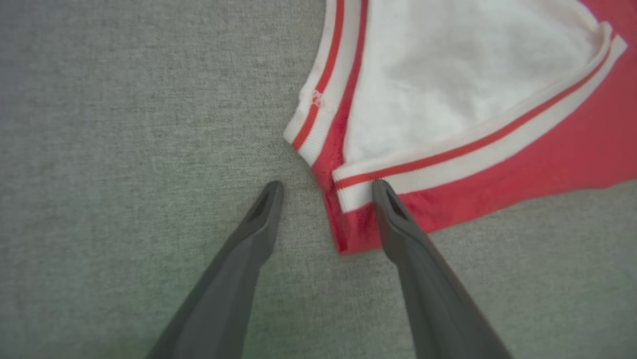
The distance between the lens and point column 472, row 261 is 10.5 cm.
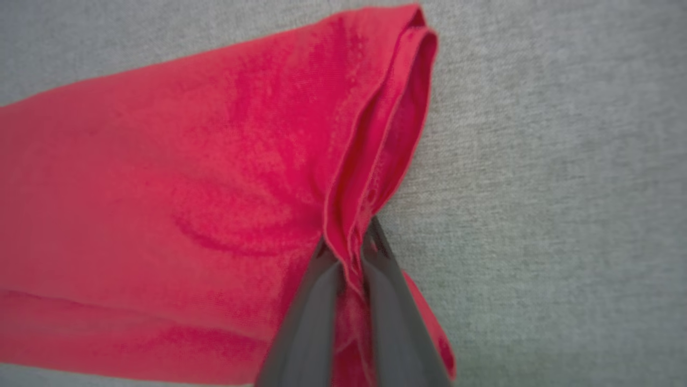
The distance between the lens and point column 106, row 50 is 12.0 cm.
